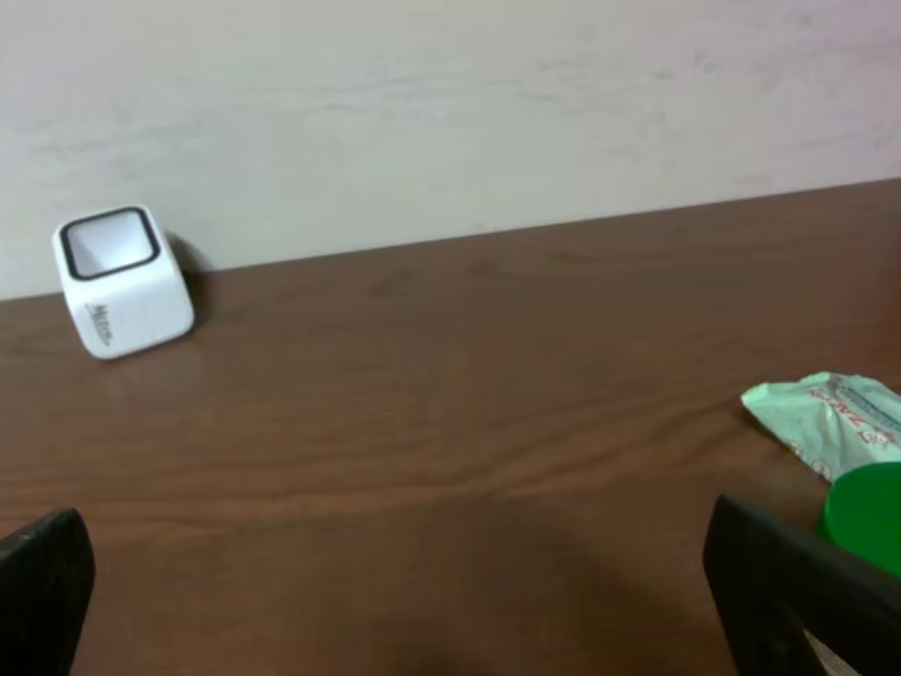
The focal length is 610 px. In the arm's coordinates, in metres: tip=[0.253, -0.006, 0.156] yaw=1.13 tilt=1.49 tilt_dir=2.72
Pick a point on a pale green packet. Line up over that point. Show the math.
Pale green packet: at (847, 423)
Where the gripper would land: below the picture
Gap right in the picture: about 0.204 m
Gap up in the picture: about 0.172 m
Picture right, in the arm's axes = (cos(yaw), sin(yaw)) = (cos(1.13), sin(1.13)) = (0.427, 0.904)
Picture up, in the arm's axes = (-sin(yaw), cos(yaw)) = (-0.904, 0.427)
Move = gap right * picture right + gap up * picture up = 0.204 * (0.427, 0.904) + 0.172 * (-0.904, 0.427) = (-0.068, 0.258) m
New position = tip + move = (0.253, -0.006) + (-0.068, 0.258) = (0.185, 0.252) m
Distance to move = sqrt((-0.068)^2 + 0.258^2) = 0.267 m
Lined up before moving (within 0.02 m)? 0.267 >= 0.02, so no
